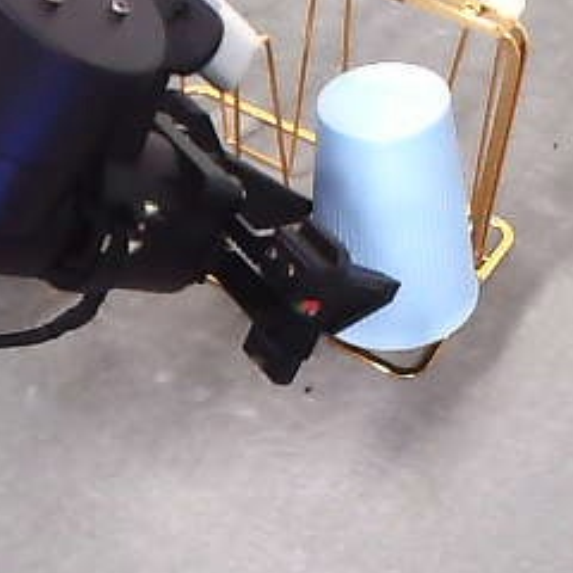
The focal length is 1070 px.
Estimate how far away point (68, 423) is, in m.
0.53
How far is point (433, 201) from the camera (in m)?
0.46
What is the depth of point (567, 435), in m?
0.53
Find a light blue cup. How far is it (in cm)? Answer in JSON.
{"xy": [390, 189], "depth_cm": 44.3}
